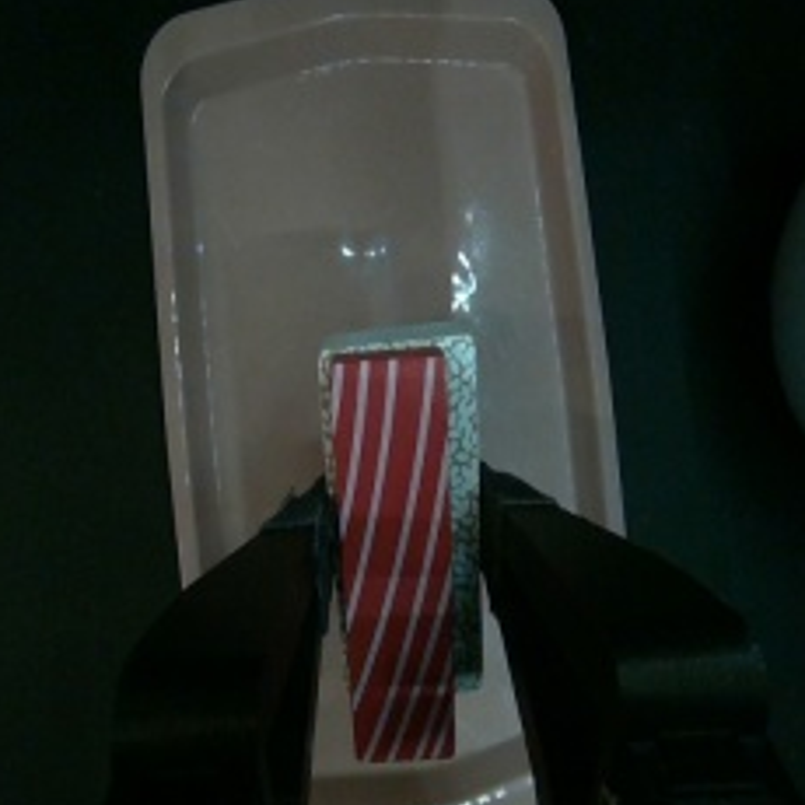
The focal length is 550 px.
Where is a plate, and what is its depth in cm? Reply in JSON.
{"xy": [348, 131], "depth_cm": 22.2}
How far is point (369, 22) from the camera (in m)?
0.221
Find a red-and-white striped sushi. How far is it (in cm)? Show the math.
Position in the image: (400, 551)
Edge pixels: (340, 548), (476, 542)
Apparent size = sqrt((476 - 340)^2 + (548 - 542)^2) = 136 px
Real size: about 2.9 cm
Distance from the camera = focal length * real size / apparent size = 550 * 2.9 / 136 = 11.7 cm
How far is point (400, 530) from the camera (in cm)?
11.3
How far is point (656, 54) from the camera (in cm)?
24.2
